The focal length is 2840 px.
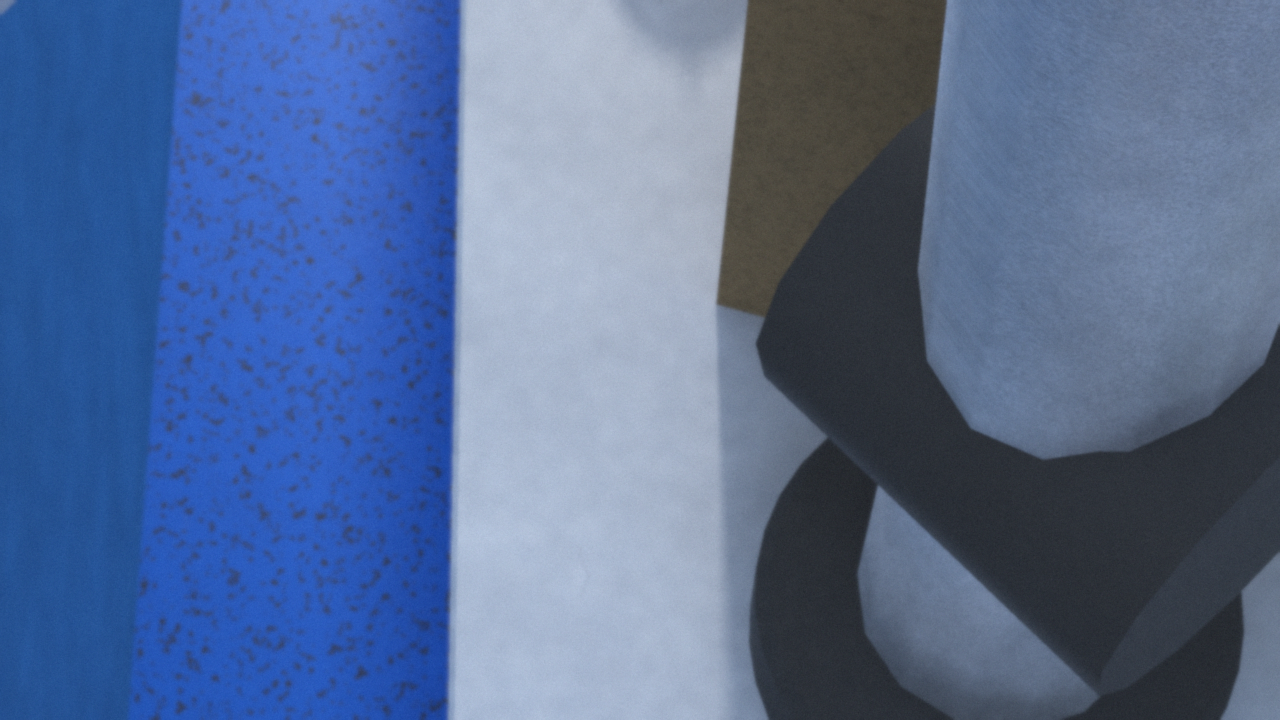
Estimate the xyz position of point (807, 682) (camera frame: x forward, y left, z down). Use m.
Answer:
(0.799, -0.047, 0.091)

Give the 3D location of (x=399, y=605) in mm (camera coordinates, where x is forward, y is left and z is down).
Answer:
(1604, 136, 139)

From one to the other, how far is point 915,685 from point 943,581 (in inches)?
2.76

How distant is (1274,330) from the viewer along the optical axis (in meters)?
0.621

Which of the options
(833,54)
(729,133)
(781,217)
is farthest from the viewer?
(729,133)

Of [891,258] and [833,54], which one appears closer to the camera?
[891,258]

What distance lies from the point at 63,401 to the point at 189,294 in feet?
1.126

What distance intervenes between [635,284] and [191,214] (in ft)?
2.850

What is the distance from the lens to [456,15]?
179.8cm

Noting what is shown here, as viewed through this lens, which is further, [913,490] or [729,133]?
[729,133]

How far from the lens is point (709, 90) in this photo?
936 mm

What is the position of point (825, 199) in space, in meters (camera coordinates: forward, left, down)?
(0.826, -0.054, -0.047)

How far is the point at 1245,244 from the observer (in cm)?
55.3

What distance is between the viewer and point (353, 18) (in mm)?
1795

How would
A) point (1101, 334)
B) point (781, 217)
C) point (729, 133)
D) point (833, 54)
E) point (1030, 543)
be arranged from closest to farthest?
point (1101, 334) < point (1030, 543) < point (833, 54) < point (781, 217) < point (729, 133)

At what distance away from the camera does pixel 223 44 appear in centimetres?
178.3

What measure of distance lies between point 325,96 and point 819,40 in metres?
1.038

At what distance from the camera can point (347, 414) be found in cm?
166.1

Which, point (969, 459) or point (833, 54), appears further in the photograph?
point (833, 54)

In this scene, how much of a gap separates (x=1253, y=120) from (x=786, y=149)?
31.3 centimetres

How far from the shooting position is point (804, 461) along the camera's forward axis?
83.7cm

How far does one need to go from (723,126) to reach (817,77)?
0.512 ft

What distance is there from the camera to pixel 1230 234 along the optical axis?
0.546m
